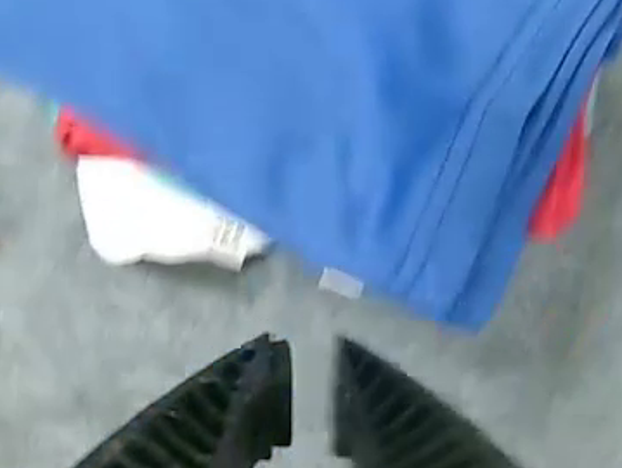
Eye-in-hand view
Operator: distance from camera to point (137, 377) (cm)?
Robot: 29.9
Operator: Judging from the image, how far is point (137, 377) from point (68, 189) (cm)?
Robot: 7.5
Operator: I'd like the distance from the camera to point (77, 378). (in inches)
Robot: 11.7
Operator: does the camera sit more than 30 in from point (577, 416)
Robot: No.
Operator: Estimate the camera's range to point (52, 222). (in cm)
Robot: 30.0
